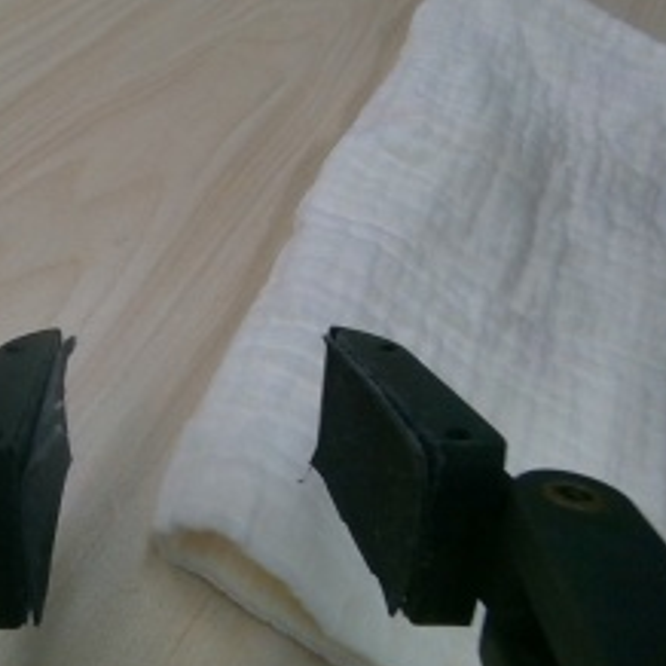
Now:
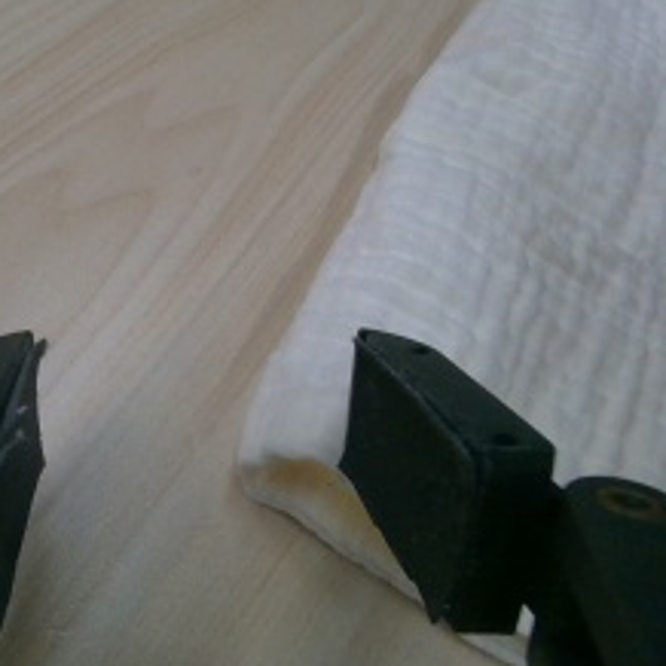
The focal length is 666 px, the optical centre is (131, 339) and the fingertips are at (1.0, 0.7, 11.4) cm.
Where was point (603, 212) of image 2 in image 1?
[497, 275]
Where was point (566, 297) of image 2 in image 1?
[463, 358]
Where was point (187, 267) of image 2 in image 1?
[111, 335]
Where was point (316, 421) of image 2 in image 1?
[218, 493]
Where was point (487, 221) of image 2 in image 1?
[388, 289]
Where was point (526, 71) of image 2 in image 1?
[428, 144]
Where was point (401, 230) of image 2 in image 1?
[307, 301]
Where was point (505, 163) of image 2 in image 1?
[407, 232]
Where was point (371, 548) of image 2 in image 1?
[277, 606]
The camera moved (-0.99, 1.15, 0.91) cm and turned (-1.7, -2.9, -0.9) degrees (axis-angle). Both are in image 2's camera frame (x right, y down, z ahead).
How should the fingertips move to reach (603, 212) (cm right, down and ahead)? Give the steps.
In image 1: (497, 275)
Lens distortion: small
Without the rotation = (497, 275) rotated by (1.7, 2.9, 0.9) degrees = (545, 259)
Shift in x = 545 - 603 = -58 px
Pixels from centre = 545 - 131 = 414 px
Depth = (focal length * move right - pixels from centre * move ahead) / shift = (666 * (-0.99) - 414 * 0.91) / (-58) = (-659.34 - 376.74) / (-58) = -1036.08 / (-58) = 17.9 cm
Right of the camera = (x - centre x) * depth / focal length = (603 - 131) * 17.9 / 666 = 12.7 cm
Down from the camera = (y - centre y) * depth / focal length = (212 - 339) * 17.9 / 666 = -3.4 cm
From the fingertips = (right, down, depth) - fingertips = (12.7, -3.4, 17.9) - (1.0, 0.7, 11.4) = (11.7, -4.1, 6.5) cm
Between the fingers? no
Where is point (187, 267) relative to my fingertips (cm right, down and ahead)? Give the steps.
In image 1: (111, 335)
Lens distortion: small
Without the rotation = (111, 335) rotated by (1.7, 2.9, 0.9) degrees = (145, 315)
Shift in y = 315 - 267 = 48 px
Pixels from centre = 315 - 339 = -24 px
Depth = (focal length * move down - pixels from centre * move ahead) / shift = (666 * 1.15 - (-24) * 0.91) / 48 = (765.9 - (-21.84)) / 48 = 787.74 / 48 = 16.4 cm
Right of the camera = (x - centre x) * depth / focal length = (187 - 131) * 16.4 / 666 = 1.4 cm
Down from the camera = (y - centre y) * depth / focal length = (267 - 339) * 16.4 / 666 = -1.8 cm
From the fingertips = (right, down, depth) - fingertips = (1.4, -1.8, 16.4) - (1.0, 0.7, 11.4) = (0.4, -2.5, 5.0) cm
Between the fingers? no
